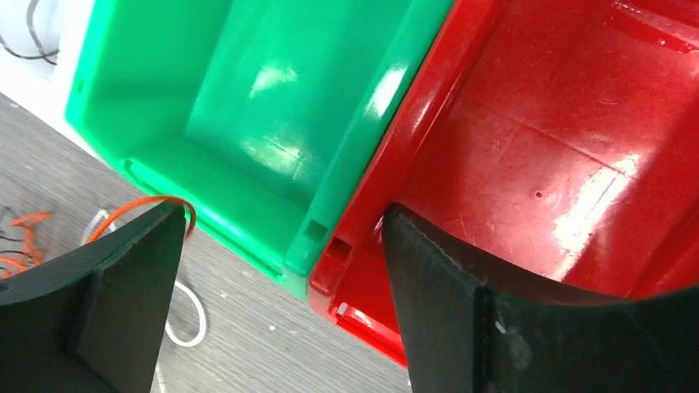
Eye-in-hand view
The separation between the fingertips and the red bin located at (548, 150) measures 4 inches.
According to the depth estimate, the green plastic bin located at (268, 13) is 8 inches from the camera.
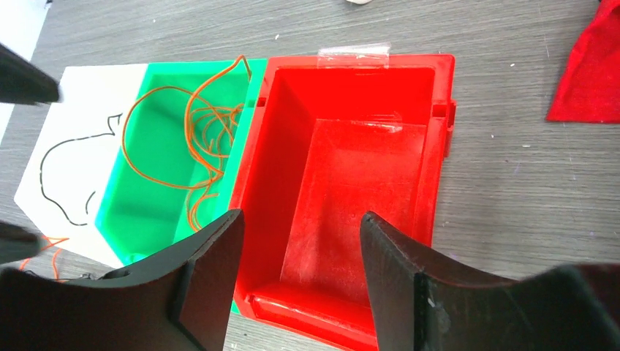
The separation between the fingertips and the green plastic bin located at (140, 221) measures 7 inches.
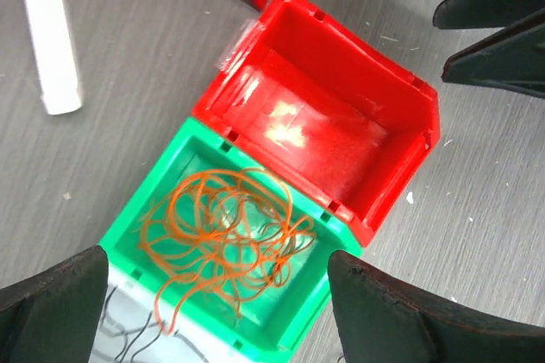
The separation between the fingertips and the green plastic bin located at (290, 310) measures 8 inches.
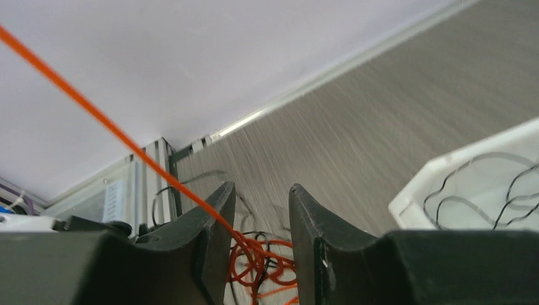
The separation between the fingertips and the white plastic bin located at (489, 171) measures 9 inches.
